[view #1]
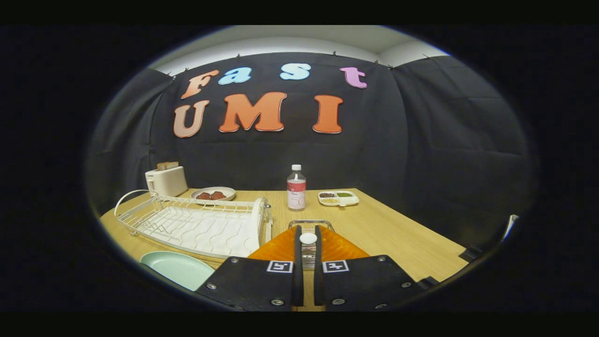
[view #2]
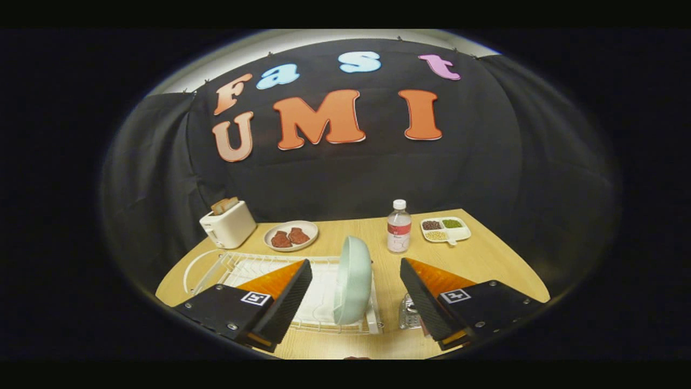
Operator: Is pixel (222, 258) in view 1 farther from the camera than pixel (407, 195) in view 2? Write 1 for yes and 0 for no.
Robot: 0
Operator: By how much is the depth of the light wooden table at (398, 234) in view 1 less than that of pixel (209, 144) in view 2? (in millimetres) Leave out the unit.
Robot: 319
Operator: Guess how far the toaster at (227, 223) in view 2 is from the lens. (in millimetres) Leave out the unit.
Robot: 489
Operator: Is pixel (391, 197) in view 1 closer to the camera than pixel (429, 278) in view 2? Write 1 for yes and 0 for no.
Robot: 0
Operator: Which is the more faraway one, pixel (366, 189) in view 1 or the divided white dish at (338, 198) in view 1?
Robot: pixel (366, 189) in view 1
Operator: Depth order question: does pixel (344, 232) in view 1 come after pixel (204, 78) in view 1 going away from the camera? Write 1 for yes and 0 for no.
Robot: 0
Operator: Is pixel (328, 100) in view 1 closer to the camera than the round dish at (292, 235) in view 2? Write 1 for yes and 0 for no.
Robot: 0
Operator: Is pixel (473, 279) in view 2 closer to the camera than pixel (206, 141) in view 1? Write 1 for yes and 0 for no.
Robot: 1
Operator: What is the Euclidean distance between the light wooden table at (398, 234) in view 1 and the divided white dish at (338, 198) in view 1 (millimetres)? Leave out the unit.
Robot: 290
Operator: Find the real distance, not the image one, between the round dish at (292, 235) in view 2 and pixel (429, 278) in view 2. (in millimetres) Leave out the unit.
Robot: 538
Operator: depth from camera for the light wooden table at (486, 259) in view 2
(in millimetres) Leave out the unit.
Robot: 347
